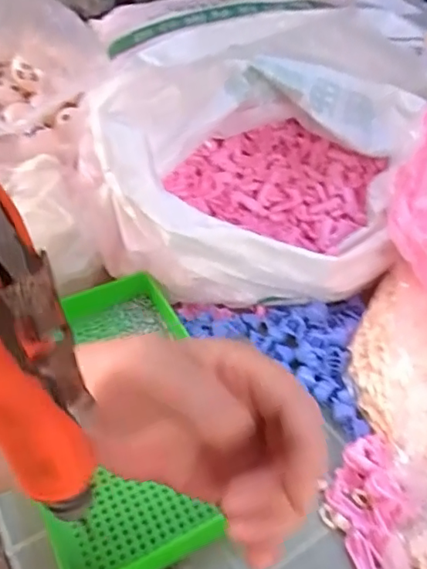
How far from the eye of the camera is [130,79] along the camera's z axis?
1.741 ft

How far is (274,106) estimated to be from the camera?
597mm

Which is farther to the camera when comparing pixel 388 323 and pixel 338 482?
pixel 388 323

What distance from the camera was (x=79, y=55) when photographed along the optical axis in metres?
0.656

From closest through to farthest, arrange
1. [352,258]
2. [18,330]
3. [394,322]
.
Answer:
1. [18,330]
2. [394,322]
3. [352,258]

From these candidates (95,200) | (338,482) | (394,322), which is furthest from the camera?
(95,200)

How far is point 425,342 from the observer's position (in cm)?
40.3

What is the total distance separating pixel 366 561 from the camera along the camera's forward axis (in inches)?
13.25

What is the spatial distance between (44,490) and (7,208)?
13.2cm

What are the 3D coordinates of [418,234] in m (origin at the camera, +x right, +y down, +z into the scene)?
(0.163, -0.040, 0.419)

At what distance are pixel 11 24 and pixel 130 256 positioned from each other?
318mm

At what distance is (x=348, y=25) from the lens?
1.813 ft

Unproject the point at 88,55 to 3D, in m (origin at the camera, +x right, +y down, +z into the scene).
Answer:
(-0.150, -0.276, 0.655)

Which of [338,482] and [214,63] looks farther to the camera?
[214,63]

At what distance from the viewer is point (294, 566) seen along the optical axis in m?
0.346

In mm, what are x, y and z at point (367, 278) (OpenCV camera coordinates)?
(139, -6, 478)

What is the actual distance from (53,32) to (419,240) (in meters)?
0.471

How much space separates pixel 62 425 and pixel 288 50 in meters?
0.513

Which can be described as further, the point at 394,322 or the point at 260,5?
the point at 260,5

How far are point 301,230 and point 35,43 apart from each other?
37.9 centimetres

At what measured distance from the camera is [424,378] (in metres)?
0.375

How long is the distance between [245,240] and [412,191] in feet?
0.472

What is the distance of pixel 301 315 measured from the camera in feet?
1.592
